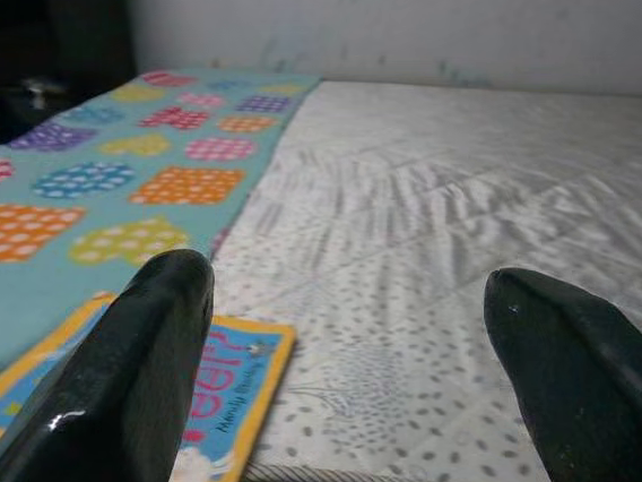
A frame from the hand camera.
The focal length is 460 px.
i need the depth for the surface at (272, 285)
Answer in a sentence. The surface at (272, 285) lies at roughly 445 millimeters from the camera.
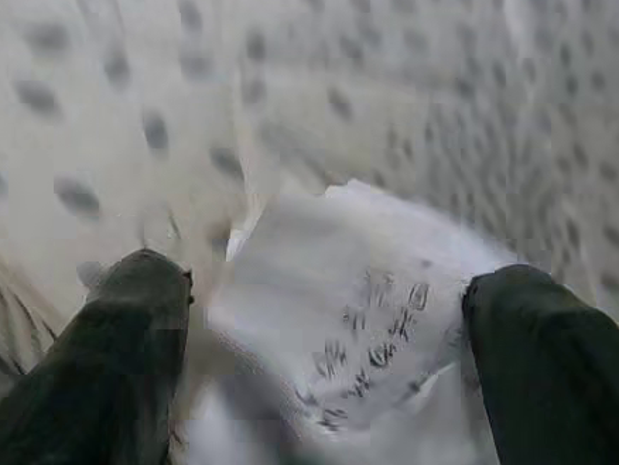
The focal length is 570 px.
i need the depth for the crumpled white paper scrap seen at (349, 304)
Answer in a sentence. The crumpled white paper scrap seen at (349, 304) lies at roughly 98 millimeters from the camera.
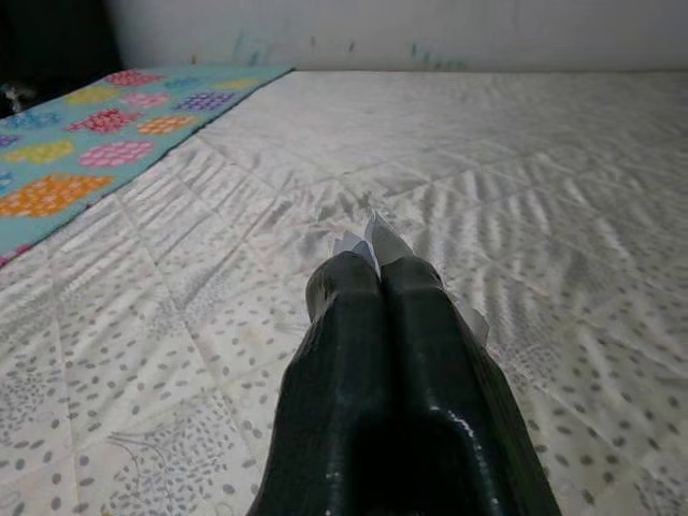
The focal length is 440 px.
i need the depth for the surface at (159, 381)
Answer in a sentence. The surface at (159, 381) lies at roughly 333 millimeters from the camera.
